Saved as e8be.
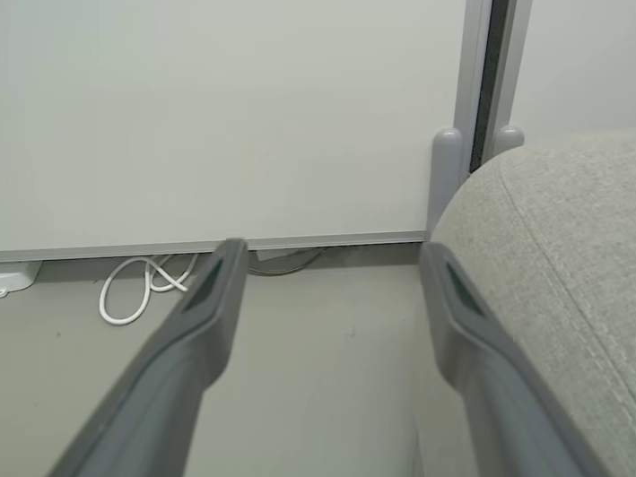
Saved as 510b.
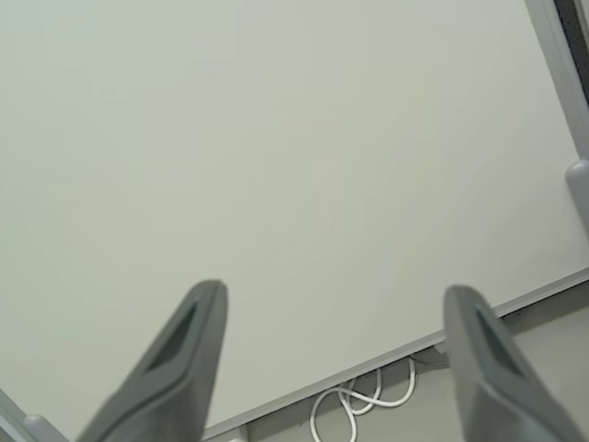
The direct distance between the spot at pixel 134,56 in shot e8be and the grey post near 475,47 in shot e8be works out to 41 centimetres.
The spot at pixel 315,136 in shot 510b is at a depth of 73 centimetres.
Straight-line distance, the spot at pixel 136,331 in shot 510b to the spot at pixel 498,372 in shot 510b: 85 centimetres.
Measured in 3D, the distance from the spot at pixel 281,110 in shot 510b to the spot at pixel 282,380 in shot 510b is 44 centimetres.
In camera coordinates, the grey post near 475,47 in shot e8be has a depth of 52 centimetres.
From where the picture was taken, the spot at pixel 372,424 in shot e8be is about 50 centimetres away.
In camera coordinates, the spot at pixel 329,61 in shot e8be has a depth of 53 centimetres.
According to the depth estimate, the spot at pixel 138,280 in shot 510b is 84 centimetres from the camera.
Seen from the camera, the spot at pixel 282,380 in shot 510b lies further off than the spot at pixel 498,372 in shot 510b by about 81 centimetres.
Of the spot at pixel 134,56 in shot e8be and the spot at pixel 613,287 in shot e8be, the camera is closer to the spot at pixel 613,287 in shot e8be.
